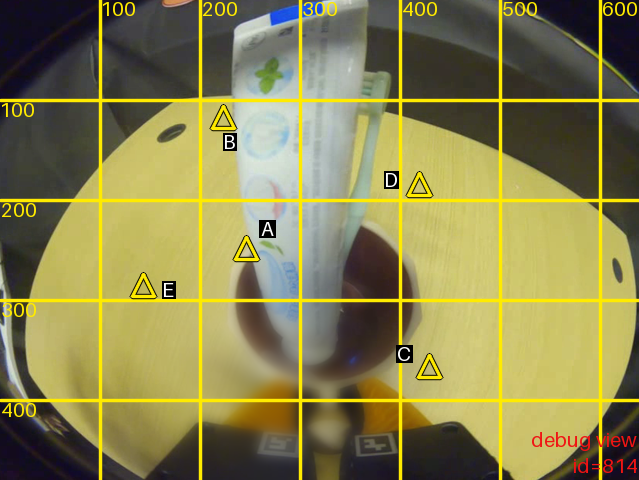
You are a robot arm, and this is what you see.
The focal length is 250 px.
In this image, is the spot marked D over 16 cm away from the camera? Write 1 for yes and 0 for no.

1

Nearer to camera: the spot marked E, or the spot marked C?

the spot marked C

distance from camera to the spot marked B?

roughly 34.9 cm

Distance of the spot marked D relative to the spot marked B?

roughly 31.9 cm

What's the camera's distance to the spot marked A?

roughly 22.0 cm

